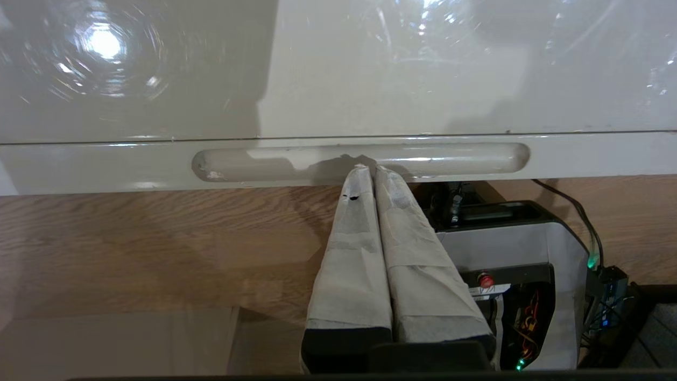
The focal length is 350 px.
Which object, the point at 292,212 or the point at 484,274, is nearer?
the point at 484,274

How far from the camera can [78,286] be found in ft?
2.850

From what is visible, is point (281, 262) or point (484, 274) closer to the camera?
point (484, 274)

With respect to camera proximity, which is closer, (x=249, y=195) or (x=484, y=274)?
(x=484, y=274)

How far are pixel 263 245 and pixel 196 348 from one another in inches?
12.21

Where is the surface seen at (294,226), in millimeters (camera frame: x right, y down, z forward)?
(-108, 86, 844)

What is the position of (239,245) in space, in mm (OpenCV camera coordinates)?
(-242, 133, 854)

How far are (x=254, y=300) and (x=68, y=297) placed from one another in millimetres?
460

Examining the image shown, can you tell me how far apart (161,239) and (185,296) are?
0.175 m

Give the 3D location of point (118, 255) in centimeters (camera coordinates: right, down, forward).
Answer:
(-53.1, 15.6, 84.3)

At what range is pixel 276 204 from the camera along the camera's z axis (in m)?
0.817

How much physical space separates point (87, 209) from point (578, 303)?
104.6cm

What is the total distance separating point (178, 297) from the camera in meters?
0.903

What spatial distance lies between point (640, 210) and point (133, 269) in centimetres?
129.7

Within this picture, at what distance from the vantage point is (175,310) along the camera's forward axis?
91.8 cm

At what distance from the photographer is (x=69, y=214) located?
79.0cm

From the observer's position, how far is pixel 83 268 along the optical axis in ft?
2.791

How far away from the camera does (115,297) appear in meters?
0.888

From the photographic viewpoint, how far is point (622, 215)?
90.6cm

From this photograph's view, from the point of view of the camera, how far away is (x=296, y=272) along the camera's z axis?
0.899m

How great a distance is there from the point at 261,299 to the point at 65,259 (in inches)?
18.66
